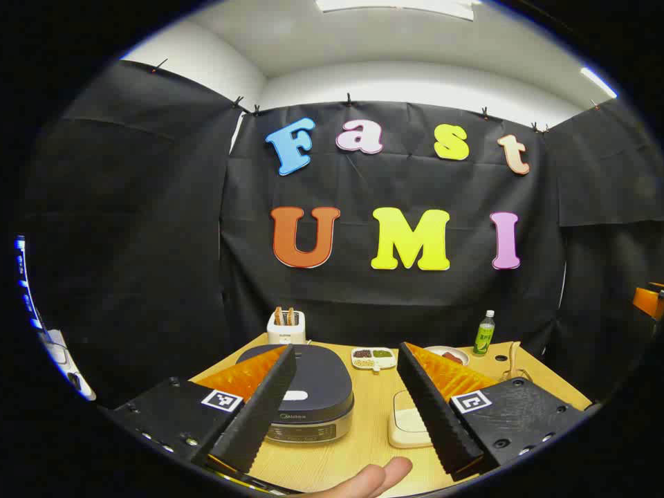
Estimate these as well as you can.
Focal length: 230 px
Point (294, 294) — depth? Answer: The depth is 98.9 cm.
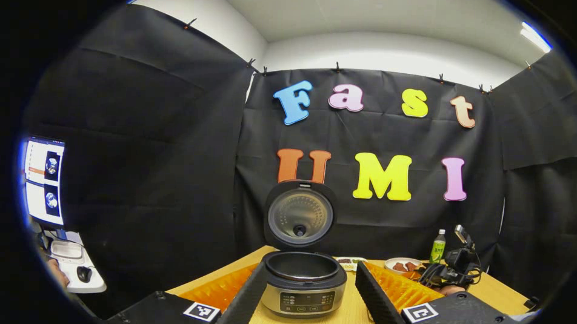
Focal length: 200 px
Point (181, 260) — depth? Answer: The depth is 83.5 cm.
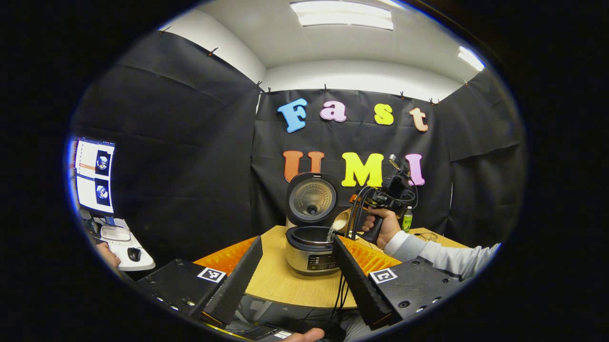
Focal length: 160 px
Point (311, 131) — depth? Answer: The depth is 128.2 cm.
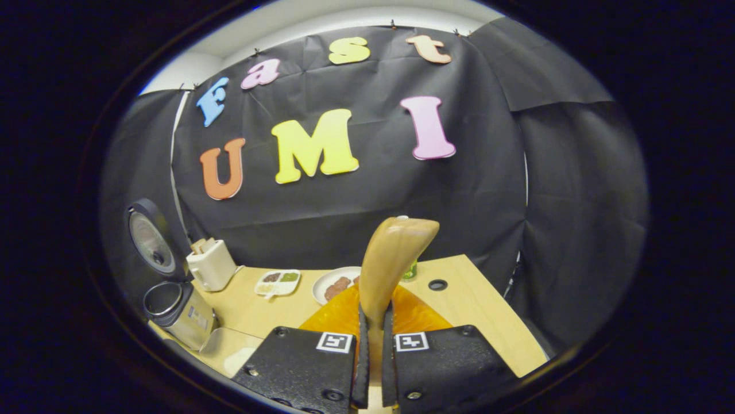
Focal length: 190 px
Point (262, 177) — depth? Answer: The depth is 72.9 cm.
